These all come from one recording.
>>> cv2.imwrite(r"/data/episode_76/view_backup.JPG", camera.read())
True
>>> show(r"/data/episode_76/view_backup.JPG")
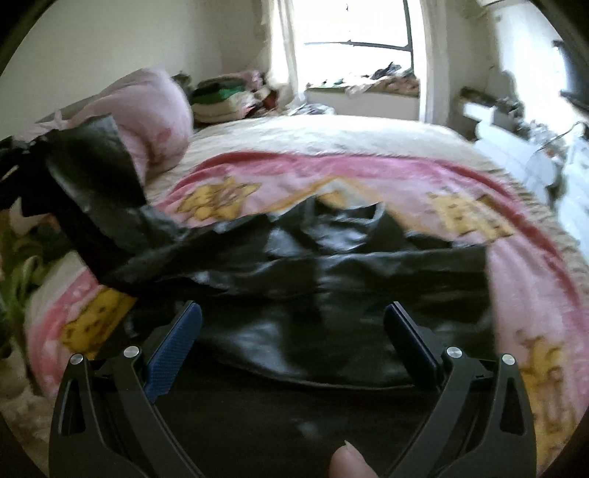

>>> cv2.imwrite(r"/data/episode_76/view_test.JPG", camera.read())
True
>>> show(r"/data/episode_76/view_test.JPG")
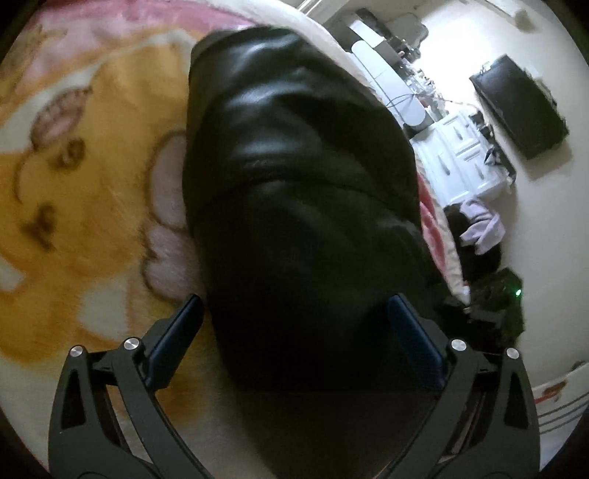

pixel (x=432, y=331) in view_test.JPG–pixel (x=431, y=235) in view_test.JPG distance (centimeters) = 36.6
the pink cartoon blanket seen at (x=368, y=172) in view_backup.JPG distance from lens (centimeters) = 53.2
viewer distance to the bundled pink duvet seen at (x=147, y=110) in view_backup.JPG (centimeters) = 54.2
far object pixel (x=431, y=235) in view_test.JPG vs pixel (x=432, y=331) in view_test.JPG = pixel (x=431, y=235) in view_test.JPG
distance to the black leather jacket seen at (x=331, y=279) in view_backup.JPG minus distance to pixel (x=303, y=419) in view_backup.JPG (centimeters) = 9.7
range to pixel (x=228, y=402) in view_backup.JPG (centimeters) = 15.7
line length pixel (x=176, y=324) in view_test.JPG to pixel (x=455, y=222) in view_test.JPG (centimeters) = 122.5
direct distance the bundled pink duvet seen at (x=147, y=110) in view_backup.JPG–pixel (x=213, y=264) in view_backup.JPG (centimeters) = 64.7
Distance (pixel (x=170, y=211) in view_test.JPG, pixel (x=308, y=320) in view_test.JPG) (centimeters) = 10.1
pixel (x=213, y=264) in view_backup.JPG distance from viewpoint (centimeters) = 30.4
